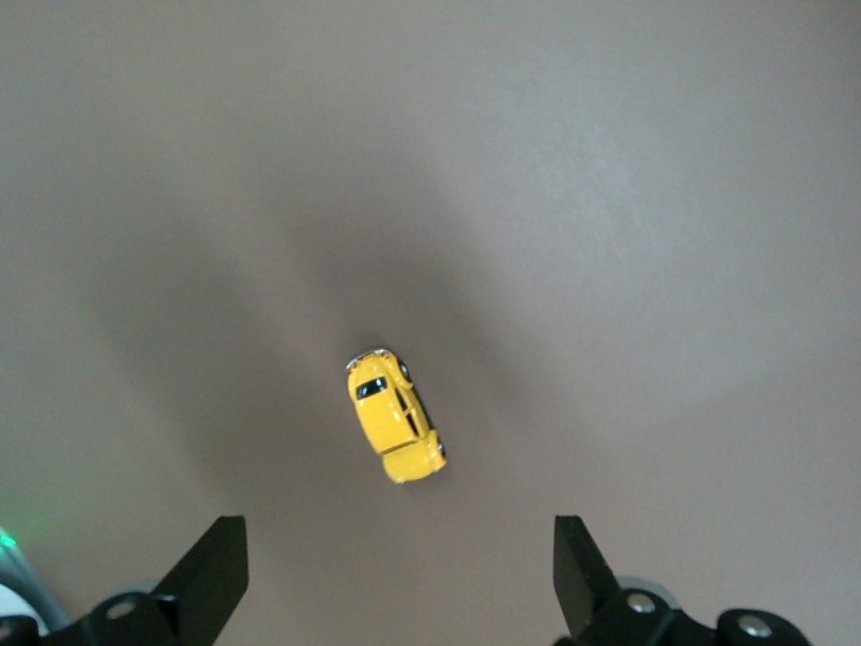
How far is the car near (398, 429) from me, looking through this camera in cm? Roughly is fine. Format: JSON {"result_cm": 38}
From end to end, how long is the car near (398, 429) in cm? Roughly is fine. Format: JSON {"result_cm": 11}
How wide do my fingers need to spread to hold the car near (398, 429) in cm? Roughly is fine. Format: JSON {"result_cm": 5}
